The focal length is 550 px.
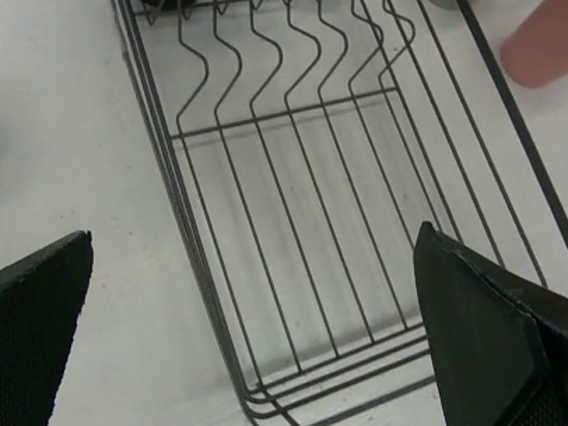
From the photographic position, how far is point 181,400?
38.8cm

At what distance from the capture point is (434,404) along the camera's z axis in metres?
0.44

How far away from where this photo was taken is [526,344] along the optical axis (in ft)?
0.26

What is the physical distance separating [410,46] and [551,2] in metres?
0.13

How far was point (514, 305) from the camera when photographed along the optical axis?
0.09 meters

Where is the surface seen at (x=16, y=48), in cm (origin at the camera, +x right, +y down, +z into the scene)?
(-20.8, -12.8, 41.2)

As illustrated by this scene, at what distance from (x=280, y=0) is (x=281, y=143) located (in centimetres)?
14.0

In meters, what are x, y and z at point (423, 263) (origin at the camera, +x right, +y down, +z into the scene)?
(0.034, 0.012, 0.136)

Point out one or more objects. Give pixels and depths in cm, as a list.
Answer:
- rack (294, 111): 46.1 cm

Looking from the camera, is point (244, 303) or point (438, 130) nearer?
point (244, 303)

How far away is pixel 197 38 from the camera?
1.495ft

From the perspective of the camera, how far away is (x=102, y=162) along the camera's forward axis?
410 millimetres

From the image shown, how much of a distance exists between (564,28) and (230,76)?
0.29m

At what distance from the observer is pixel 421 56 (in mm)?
516

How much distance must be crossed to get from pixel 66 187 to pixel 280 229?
0.17 meters

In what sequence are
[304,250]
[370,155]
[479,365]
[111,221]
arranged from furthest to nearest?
[370,155]
[304,250]
[111,221]
[479,365]

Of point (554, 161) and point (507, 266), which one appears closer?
point (507, 266)

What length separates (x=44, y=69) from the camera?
41.4 cm
